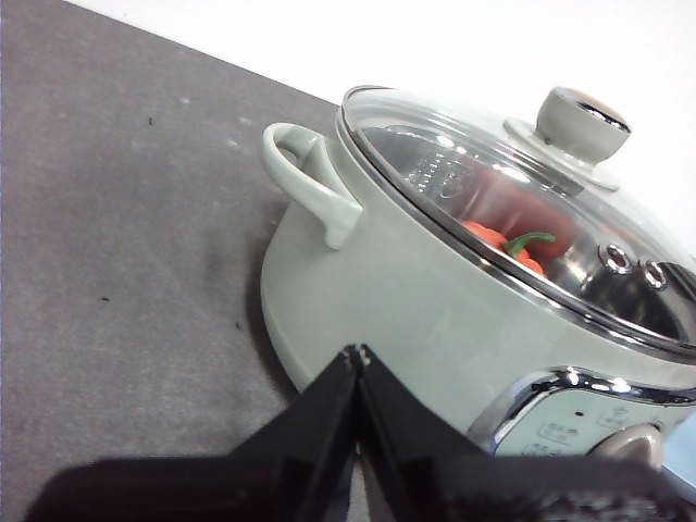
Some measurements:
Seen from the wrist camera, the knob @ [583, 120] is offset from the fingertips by 11.2 centimeters to the right.
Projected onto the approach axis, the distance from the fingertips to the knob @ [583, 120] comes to 13.8 centimeters.
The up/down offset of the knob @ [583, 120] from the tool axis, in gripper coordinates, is 5.2 centimeters up.
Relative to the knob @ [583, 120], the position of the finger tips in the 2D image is lower.
